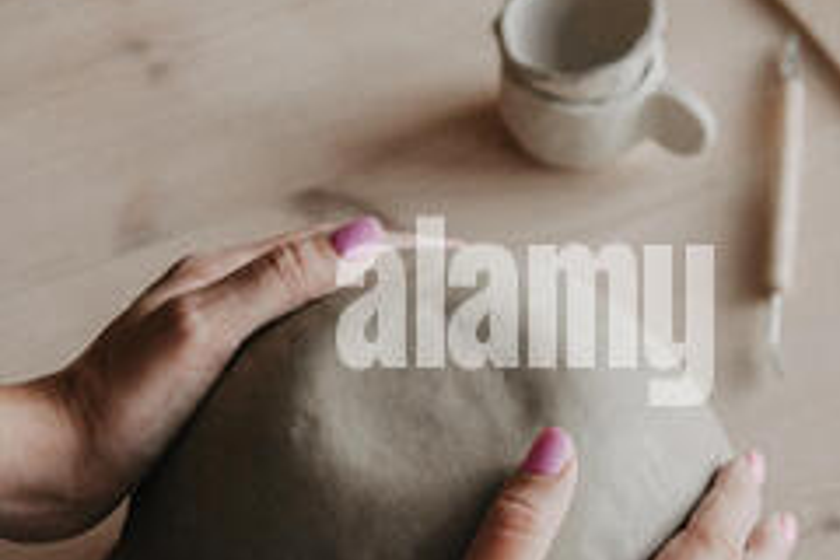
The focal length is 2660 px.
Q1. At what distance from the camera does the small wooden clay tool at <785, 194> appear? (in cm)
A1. 112.7

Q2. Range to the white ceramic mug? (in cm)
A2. 114.6

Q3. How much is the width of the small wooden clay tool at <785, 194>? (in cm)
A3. 1.0

